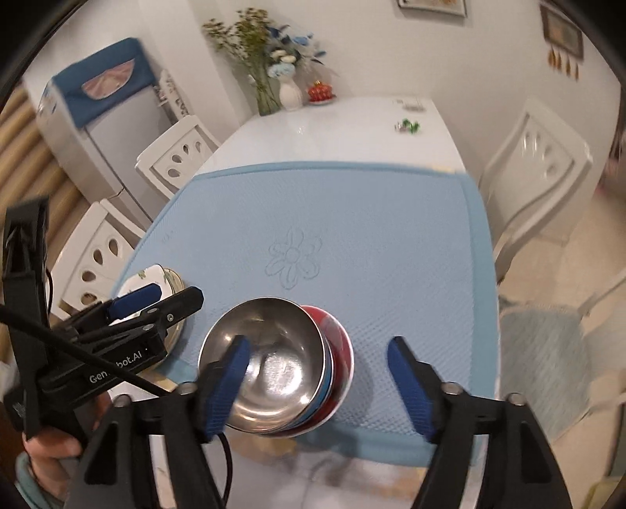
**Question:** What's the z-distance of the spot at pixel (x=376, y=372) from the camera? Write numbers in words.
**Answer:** two hundred forty-seven millimetres

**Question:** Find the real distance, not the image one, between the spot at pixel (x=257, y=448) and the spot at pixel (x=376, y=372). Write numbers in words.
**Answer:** one hundred sixty-six millimetres

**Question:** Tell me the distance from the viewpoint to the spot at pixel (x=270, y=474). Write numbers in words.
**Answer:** two hundred six millimetres

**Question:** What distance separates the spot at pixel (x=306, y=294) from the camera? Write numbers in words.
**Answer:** three hundred twenty-two millimetres

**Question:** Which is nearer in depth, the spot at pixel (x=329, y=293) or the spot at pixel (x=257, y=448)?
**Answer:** the spot at pixel (x=257, y=448)

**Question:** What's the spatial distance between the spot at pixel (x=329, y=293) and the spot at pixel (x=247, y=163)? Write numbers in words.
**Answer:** four hundred eighty-three millimetres

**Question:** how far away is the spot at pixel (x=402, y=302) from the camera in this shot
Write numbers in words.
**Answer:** two hundred eighty-five millimetres

